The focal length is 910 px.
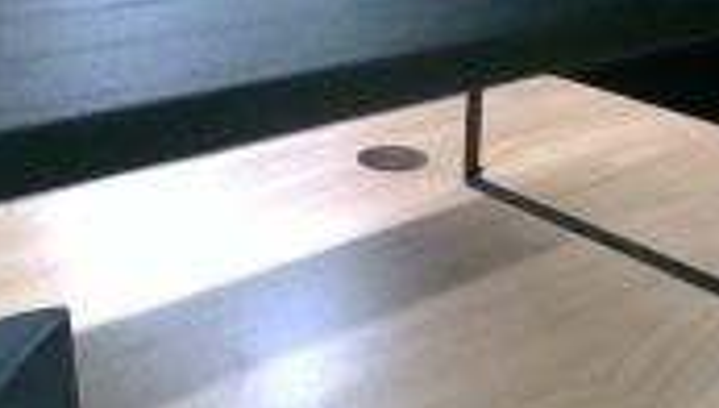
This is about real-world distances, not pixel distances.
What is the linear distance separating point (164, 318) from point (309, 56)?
258mm

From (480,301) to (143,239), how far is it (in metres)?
0.219

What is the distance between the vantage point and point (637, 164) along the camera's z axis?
2.371 feet

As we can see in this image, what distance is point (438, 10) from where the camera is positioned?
33.6 cm

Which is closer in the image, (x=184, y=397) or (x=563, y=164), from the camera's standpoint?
(x=184, y=397)

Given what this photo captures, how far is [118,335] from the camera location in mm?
469

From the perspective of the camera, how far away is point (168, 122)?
0.752ft

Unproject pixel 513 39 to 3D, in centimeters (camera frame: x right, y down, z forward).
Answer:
(5.2, -5.4, 30.9)

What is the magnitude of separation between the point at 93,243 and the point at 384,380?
9.23 inches

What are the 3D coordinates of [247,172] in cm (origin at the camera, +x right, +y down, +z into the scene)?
(-8.4, -2.2, 68.9)

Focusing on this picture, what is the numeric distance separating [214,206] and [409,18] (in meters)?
0.340

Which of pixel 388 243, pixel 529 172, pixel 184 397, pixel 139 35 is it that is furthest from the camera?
pixel 529 172

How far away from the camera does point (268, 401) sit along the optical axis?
41.5 cm

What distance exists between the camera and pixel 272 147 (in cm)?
74.2

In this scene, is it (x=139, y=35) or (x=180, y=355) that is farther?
(x=180, y=355)

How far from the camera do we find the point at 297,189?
66.1 centimetres

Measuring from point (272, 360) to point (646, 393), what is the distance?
183 millimetres

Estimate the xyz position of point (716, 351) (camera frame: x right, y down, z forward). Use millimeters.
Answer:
(186, 77, 462)

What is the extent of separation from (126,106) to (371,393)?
24.1cm

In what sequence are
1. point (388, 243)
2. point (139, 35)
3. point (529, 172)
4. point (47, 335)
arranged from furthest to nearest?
point (529, 172)
point (388, 243)
point (139, 35)
point (47, 335)

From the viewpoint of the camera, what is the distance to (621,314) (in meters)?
0.498

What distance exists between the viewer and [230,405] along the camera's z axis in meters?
0.413

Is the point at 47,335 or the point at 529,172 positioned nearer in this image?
the point at 47,335
